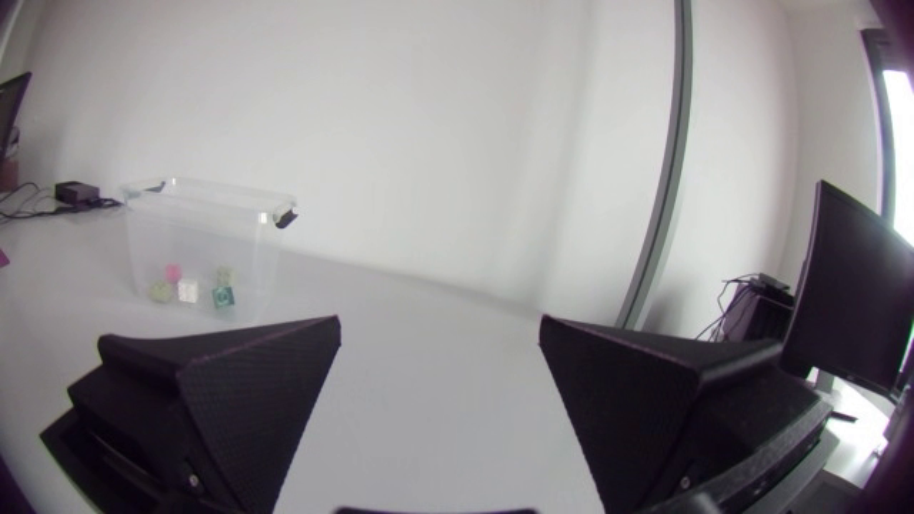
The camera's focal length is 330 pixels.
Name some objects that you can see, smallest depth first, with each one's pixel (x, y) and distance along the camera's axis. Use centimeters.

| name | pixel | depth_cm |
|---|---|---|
| clear plastic box | [214, 249] | 35.4 |
| white cube | [187, 289] | 36.5 |
| green cube | [226, 276] | 37.2 |
| green cube | [223, 297] | 38.3 |

